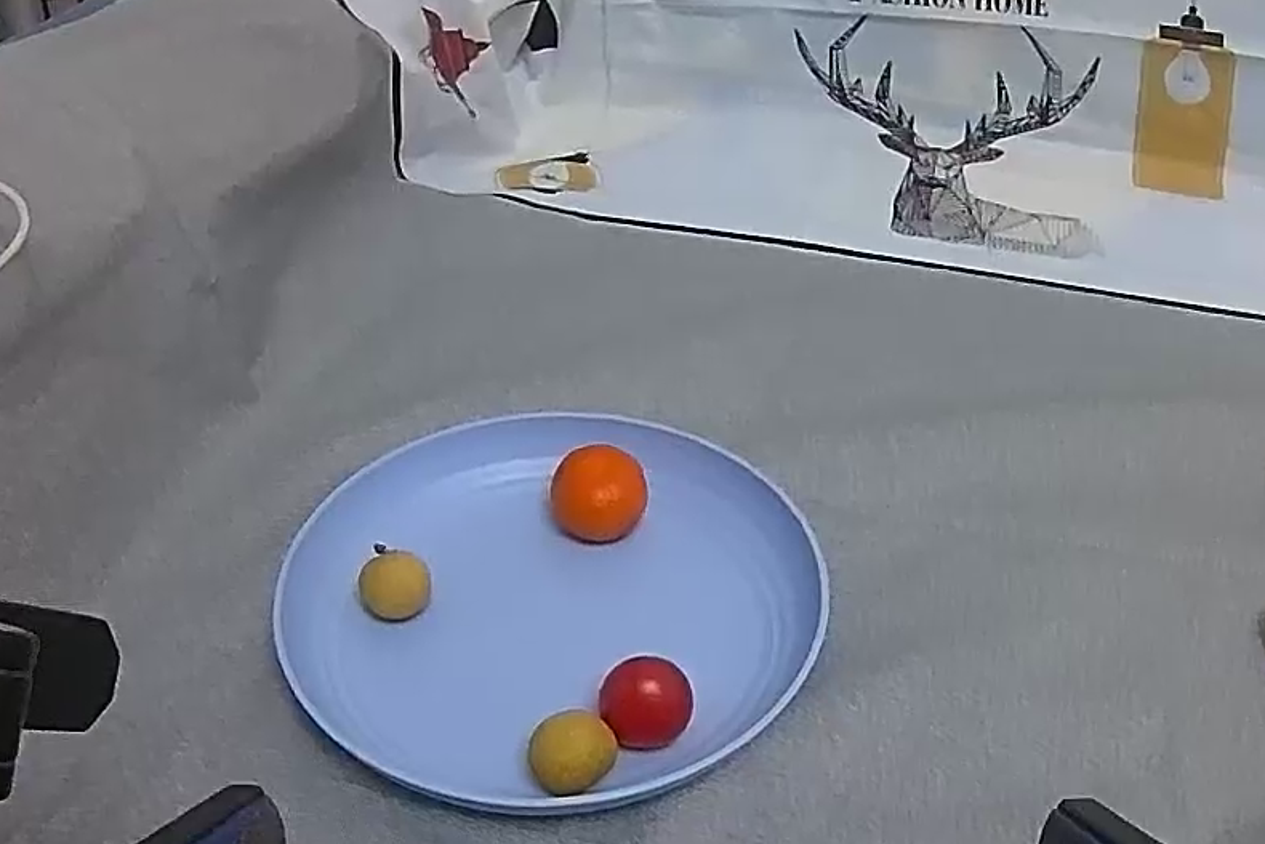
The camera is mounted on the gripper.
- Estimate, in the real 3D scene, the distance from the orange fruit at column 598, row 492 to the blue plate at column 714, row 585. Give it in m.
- 0.058m
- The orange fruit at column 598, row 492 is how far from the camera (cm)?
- 46.0cm
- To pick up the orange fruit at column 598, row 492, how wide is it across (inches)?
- 1.5in
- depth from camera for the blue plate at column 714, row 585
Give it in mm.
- 446mm
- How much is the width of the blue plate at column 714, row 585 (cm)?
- 19.7cm
